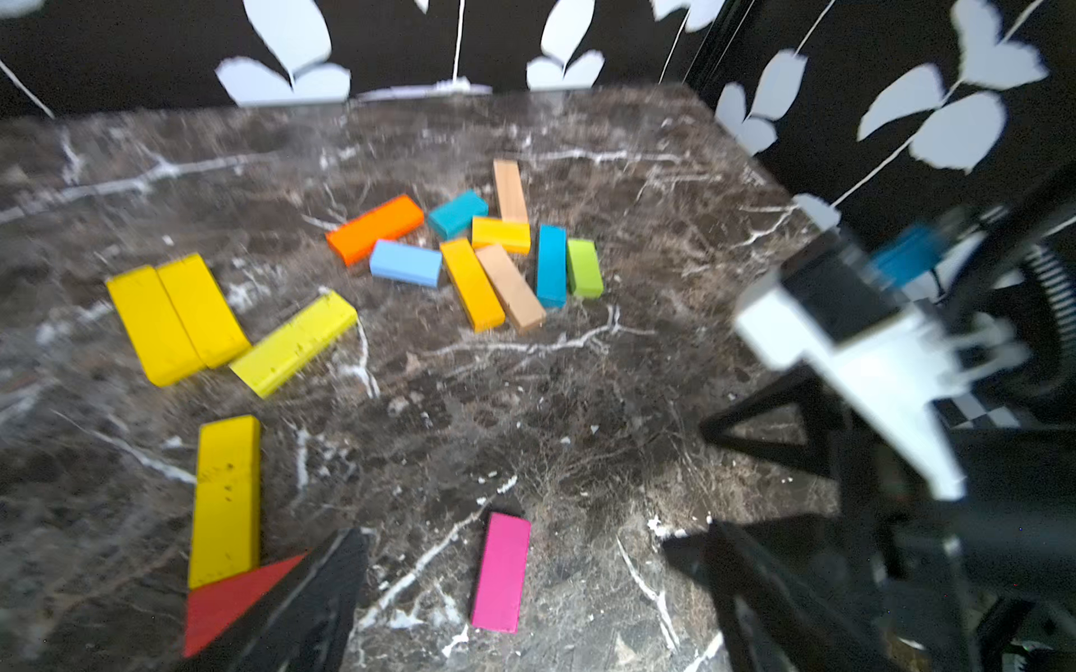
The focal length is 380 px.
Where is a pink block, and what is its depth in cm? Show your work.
Location: (500, 572)
Opposite edges: (480, 570), (524, 576)
Apparent span = √((524 − 480)² + (576 − 570)²) = 44 px
Actual span ≈ 2.9 cm
Depth = focal length × actual span / apparent span = 380 × 2.9 / 44 = 25.0 cm
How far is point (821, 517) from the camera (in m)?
0.138
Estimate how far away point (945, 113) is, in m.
0.457
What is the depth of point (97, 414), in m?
0.252
